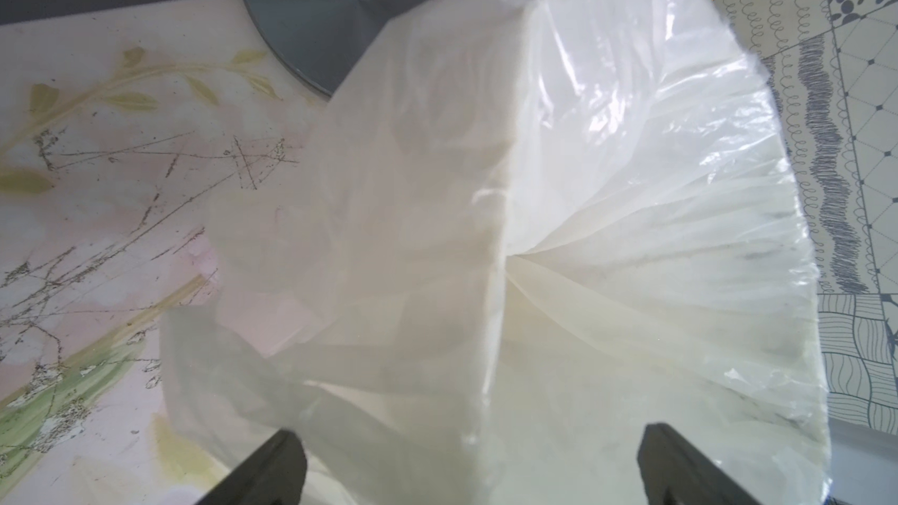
The vertical component of the plastic bag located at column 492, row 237's offset from the gripper axis, in the wrist image, is 61 mm up.
Taken left-right from the claw, the plastic bag is located 3 mm to the right.
